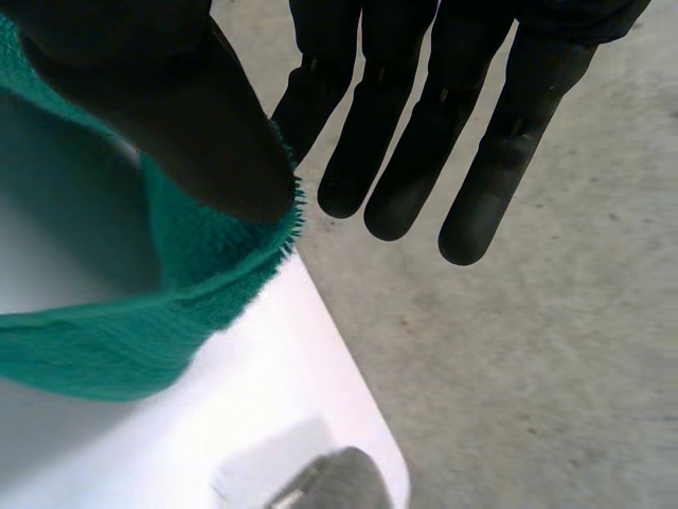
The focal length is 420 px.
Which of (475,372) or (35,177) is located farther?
(475,372)

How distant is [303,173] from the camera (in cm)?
71.0

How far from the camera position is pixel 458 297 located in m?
0.651

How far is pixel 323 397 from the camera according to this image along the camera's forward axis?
0.564 meters

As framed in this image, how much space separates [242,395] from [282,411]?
0.065 meters

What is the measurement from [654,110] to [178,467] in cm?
68.5

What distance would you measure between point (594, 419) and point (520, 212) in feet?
1.058

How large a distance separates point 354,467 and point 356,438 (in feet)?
0.486

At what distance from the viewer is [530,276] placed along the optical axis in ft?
2.017

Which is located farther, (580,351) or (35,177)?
(580,351)

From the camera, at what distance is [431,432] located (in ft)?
2.254

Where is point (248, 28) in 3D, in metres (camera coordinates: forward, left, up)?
(0.713, 0.149, 0.383)

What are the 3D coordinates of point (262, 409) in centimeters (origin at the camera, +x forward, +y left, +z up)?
(44.0, 7.7, -16.8)

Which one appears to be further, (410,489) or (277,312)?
(410,489)

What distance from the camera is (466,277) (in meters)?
0.644

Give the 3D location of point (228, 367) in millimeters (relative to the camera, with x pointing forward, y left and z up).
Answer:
(426, 109, -119)

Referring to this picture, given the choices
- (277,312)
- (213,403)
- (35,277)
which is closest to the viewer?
(35,277)

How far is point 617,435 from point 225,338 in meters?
0.576

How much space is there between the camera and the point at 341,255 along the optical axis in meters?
0.703

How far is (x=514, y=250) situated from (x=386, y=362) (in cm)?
27.2

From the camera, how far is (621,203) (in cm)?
56.9

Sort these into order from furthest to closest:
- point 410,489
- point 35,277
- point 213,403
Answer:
point 410,489 → point 213,403 → point 35,277

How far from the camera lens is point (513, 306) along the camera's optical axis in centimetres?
62.7
